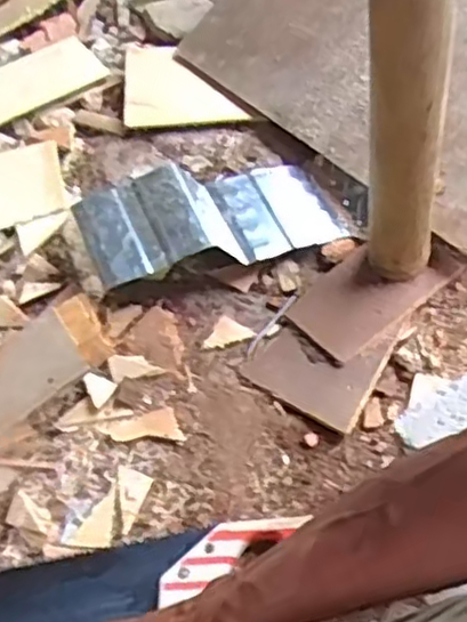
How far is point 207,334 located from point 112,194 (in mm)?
187

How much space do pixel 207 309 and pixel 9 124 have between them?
1.299ft

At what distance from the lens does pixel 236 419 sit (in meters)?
0.80

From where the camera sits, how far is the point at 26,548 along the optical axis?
737 millimetres

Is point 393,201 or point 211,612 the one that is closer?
point 211,612

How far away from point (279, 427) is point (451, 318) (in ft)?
0.74

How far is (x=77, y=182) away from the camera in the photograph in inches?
38.22

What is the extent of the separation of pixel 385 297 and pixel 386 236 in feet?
0.26

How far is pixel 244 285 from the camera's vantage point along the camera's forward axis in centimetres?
88.0

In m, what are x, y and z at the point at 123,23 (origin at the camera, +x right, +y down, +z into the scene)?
(-0.157, -0.414, 1.125)

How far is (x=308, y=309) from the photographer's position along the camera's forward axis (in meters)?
0.84

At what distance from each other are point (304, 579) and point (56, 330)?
434 millimetres

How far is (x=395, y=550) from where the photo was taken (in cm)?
41.8

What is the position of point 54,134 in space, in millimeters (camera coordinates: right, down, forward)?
(-233, -232, 1029)

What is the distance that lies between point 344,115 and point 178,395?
1.286 ft

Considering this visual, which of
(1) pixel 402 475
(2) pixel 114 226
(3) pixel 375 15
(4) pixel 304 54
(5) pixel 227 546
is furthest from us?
(4) pixel 304 54

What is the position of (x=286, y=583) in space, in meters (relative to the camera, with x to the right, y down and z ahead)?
(0.030, 0.154, 0.443)

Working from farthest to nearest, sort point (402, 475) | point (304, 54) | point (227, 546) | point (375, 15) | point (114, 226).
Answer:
point (304, 54) > point (114, 226) > point (227, 546) > point (375, 15) > point (402, 475)

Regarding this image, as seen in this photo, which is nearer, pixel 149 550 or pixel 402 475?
pixel 402 475

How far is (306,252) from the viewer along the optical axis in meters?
0.89

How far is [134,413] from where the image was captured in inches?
31.09

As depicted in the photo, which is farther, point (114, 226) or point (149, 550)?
point (114, 226)

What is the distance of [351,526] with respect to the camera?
1.402 feet
